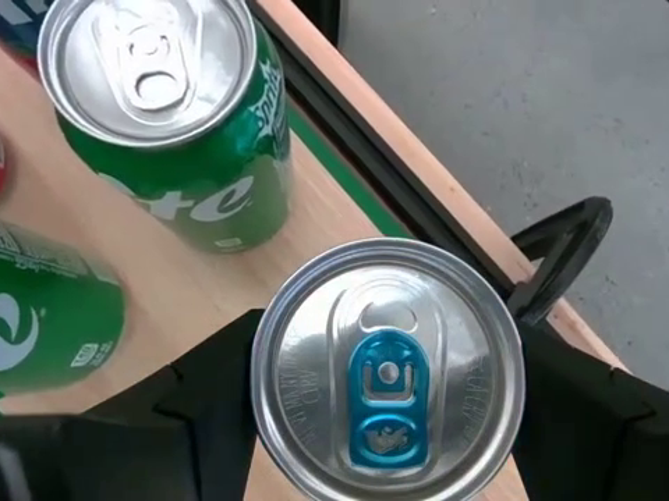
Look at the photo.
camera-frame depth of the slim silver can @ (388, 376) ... 7.6 centimeters
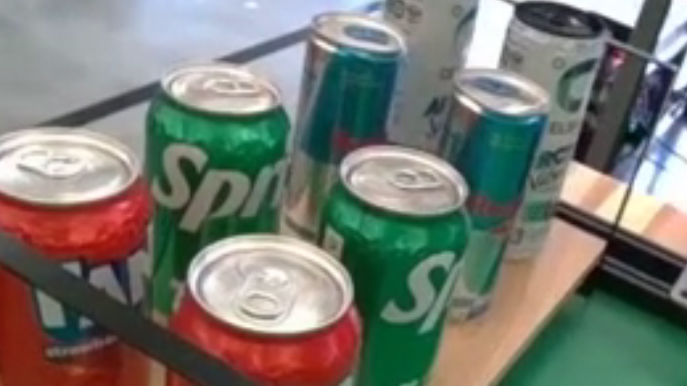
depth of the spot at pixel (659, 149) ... 298.3 centimeters
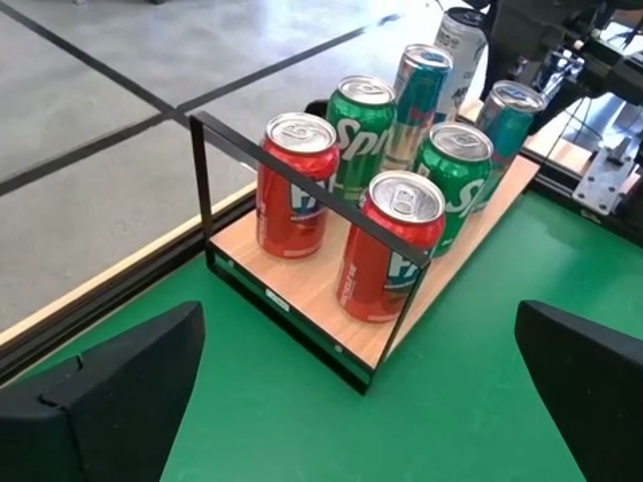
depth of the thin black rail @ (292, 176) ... 29.2 centimeters
